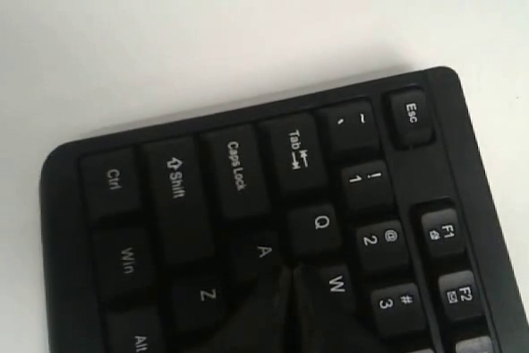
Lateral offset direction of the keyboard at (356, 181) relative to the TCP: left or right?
Right, no doubt.
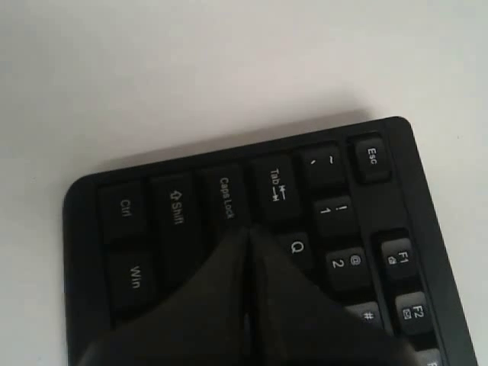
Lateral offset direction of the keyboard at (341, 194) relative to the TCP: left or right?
Right, no doubt.
